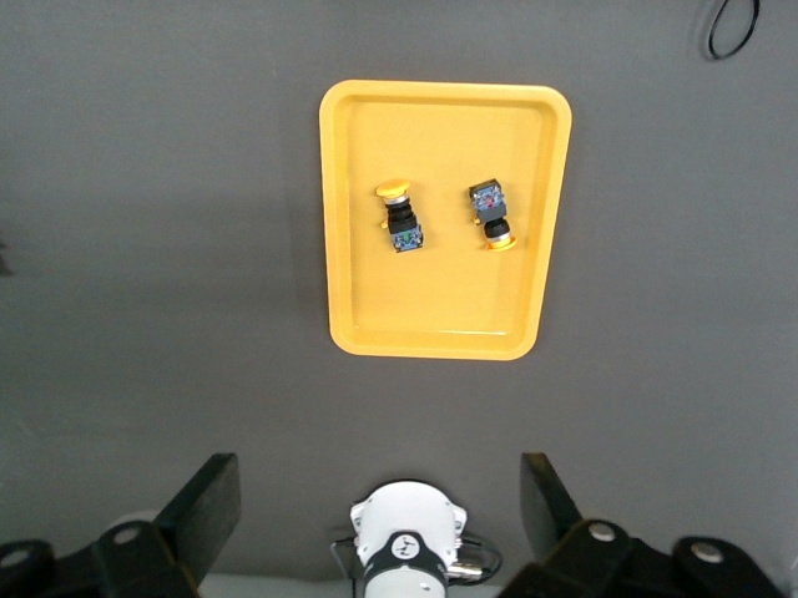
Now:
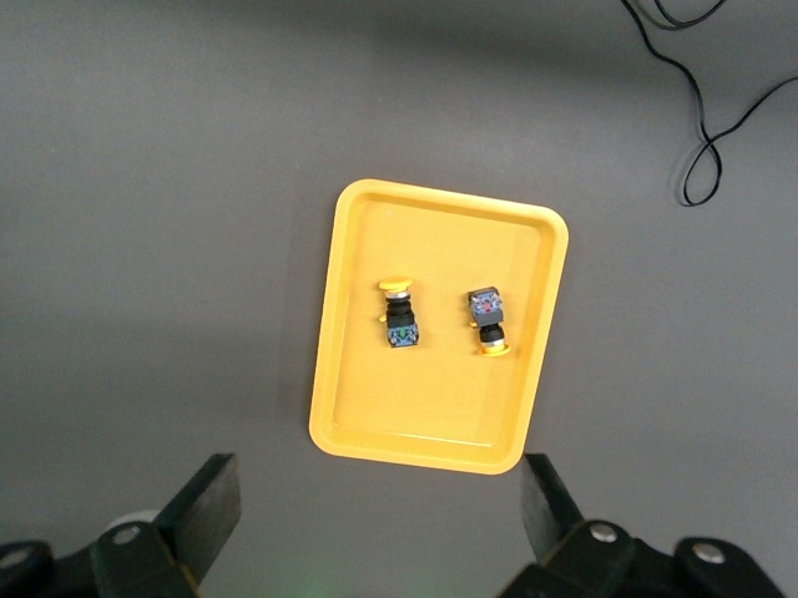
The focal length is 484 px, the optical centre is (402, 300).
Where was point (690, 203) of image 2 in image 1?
[716, 57]
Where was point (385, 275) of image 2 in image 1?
[382, 180]
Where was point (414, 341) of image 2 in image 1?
[419, 244]
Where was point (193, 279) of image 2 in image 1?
[196, 205]
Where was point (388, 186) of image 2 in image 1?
[370, 84]
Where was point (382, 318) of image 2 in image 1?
[384, 224]
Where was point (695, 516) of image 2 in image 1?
[710, 381]
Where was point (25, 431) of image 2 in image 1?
[86, 356]
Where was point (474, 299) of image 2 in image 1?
[475, 195]
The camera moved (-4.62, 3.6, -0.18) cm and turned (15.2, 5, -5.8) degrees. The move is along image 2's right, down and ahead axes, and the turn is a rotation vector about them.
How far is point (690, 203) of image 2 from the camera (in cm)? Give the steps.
Match in image 1: (716, 57)
Lens distortion: small
With the camera's turn undone = (716, 57) rotated by (-15.2, -5, 5.8) degrees = (651, 235)
Parallax in x = 651 - 690 = -39 px
Pixels from centre = 651 - 402 = 249 px
Depth = (focal length × move right - pixels from centre × move ahead) / parallax = (484 × (-4.62) - 249 × (-0.18)) / (-39) = (-2236.08 - (-44.82)) / (-39) = -2191.26 / (-39) = 56.2 cm
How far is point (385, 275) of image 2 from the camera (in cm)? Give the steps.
Match in image 1: (382, 180)
Lens distortion: small
With the camera's turn undone = (382, 180) rotated by (-15.2, -5, 5.8) degrees = (346, 307)
Parallax in x = 346 - 385 = -39 px
Pixels from centre = 346 - 402 = -56 px
Depth = (focal length × move right - pixels from centre × move ahead) / parallax = (484 × (-4.62) - (-56) × (-0.18)) / (-39) = (-2236.08 - 10.08) / (-39) = -2246.16 / (-39) = 57.6 cm
